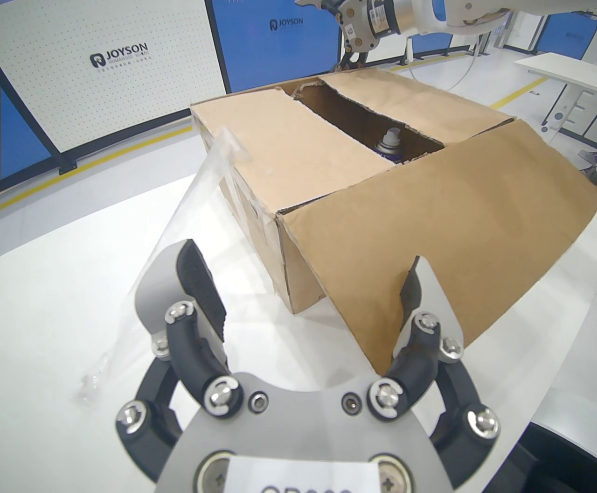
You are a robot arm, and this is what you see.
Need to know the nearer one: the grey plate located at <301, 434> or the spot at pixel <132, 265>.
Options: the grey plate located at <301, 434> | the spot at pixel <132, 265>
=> the grey plate located at <301, 434>
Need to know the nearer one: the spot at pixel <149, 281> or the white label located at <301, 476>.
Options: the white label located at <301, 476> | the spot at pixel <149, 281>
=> the white label located at <301, 476>
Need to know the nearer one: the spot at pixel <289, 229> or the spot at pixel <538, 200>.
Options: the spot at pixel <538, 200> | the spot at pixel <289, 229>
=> the spot at pixel <289, 229>
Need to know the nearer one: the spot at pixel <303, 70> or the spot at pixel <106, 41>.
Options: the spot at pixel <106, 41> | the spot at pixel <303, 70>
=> the spot at pixel <106, 41>
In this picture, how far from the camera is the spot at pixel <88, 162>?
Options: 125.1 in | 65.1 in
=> 65.1 in
